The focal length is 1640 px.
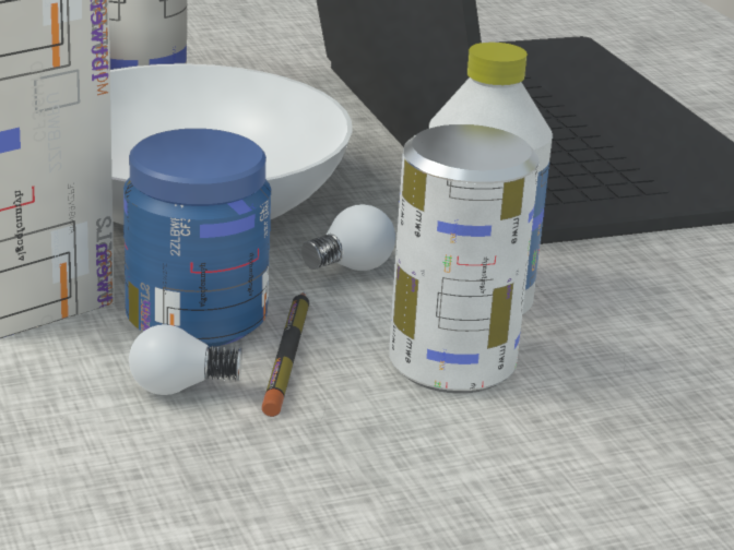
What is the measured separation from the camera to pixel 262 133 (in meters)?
1.057

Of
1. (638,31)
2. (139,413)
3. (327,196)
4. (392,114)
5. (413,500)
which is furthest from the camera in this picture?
(638,31)

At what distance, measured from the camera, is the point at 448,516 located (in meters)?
0.730

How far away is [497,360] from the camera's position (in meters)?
0.819

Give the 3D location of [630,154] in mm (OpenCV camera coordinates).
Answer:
(174, -80, 1086)

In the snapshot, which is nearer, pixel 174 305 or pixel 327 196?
pixel 174 305

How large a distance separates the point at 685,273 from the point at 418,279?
0.226 m

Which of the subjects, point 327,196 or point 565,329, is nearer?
point 565,329

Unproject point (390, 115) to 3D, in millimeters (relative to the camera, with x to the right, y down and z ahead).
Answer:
(16, -108, 1110)

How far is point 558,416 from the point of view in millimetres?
811

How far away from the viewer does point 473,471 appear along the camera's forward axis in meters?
0.763

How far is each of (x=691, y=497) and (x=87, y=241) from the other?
33.6 centimetres

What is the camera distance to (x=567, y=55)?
1257 mm

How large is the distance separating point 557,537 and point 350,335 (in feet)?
0.642

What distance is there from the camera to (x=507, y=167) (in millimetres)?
774

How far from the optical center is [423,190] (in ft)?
2.559

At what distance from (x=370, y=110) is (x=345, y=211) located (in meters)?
0.242
